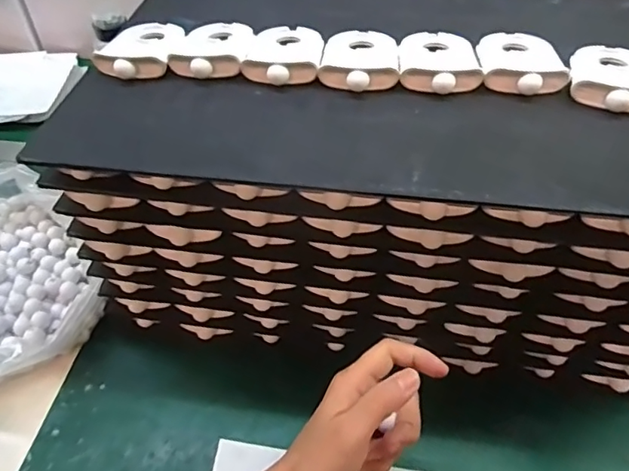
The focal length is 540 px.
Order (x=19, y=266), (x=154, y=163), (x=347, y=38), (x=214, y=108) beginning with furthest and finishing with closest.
(x=19, y=266), (x=347, y=38), (x=214, y=108), (x=154, y=163)

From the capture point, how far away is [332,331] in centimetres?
47.1

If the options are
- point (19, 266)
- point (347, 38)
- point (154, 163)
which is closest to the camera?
point (154, 163)

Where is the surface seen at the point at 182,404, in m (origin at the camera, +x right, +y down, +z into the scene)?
(-0.115, 0.146, 0.471)

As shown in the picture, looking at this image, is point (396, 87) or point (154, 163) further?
point (396, 87)

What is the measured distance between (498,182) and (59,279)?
1.302ft

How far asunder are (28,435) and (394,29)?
45.2cm

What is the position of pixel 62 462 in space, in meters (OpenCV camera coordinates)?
(-0.199, 0.179, 0.427)

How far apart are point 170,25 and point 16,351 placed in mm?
302

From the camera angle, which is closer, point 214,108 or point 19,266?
point 214,108

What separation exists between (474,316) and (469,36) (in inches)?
8.88

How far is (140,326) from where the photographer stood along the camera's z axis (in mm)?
506

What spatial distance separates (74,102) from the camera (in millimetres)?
407

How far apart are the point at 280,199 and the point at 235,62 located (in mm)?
123

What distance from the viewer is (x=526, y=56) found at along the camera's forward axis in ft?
1.366

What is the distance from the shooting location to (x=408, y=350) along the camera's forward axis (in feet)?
1.229

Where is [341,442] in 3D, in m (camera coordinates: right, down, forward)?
(0.016, 0.123, 0.324)

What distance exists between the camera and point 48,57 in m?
0.829

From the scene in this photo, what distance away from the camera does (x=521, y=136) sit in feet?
1.202

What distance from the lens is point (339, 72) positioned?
40.3 centimetres

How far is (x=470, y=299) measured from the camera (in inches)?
16.33

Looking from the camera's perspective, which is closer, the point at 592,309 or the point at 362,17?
the point at 592,309

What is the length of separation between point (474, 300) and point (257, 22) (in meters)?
0.295
